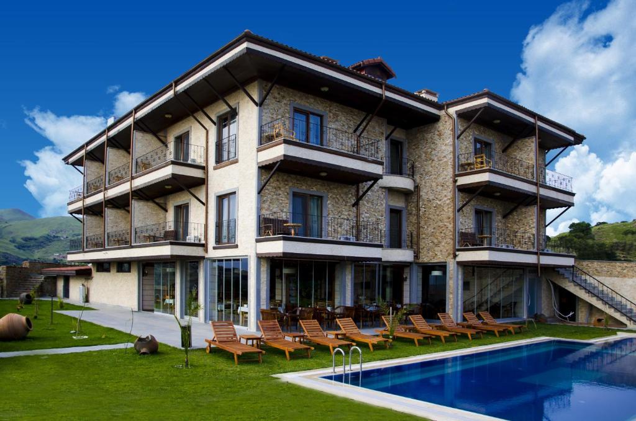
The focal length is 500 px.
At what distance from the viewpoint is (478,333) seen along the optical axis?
62.3ft

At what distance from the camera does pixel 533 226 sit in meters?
25.6

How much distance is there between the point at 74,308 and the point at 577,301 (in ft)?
86.0

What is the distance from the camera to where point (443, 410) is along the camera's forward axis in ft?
27.5

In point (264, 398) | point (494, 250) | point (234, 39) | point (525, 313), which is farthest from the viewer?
point (525, 313)

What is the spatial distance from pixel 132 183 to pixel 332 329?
1177 centimetres

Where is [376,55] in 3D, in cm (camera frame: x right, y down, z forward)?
(282, -753, 2434)

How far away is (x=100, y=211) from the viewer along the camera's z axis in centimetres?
3112

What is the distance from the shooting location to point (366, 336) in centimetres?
1505

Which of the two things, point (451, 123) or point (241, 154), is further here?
point (451, 123)

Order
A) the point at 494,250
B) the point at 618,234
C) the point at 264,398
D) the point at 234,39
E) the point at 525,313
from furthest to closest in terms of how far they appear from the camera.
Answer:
the point at 618,234
the point at 525,313
the point at 494,250
the point at 234,39
the point at 264,398

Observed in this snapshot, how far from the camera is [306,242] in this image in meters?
17.1

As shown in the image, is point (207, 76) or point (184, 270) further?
point (184, 270)

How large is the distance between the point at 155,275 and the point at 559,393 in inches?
738

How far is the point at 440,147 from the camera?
23203 mm

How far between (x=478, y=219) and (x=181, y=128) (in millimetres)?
14923

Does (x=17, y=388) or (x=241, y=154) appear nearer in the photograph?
(x=17, y=388)

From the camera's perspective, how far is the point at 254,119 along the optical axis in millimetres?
18297

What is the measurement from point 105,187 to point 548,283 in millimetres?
24525

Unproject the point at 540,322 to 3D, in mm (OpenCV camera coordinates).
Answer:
(10913, 5510, 24609)

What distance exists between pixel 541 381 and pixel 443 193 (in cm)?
1199

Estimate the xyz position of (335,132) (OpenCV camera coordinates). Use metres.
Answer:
(0.70, -3.20, 20.72)

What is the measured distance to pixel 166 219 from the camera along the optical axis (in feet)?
79.6
